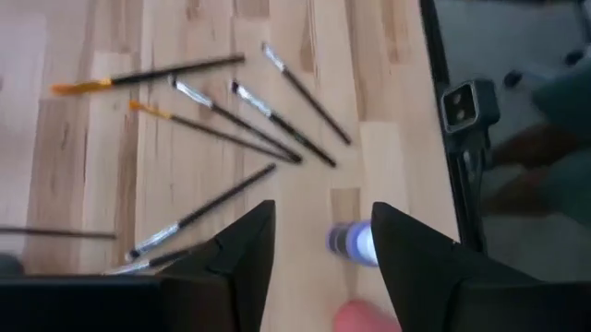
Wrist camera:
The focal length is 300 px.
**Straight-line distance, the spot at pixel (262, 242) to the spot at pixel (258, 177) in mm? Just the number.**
209

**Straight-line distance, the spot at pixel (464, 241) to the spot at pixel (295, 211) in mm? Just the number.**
181

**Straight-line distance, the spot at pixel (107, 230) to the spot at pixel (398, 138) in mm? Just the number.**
297

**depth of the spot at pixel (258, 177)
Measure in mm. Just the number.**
291

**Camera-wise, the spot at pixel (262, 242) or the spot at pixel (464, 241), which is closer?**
spot at pixel (262, 242)

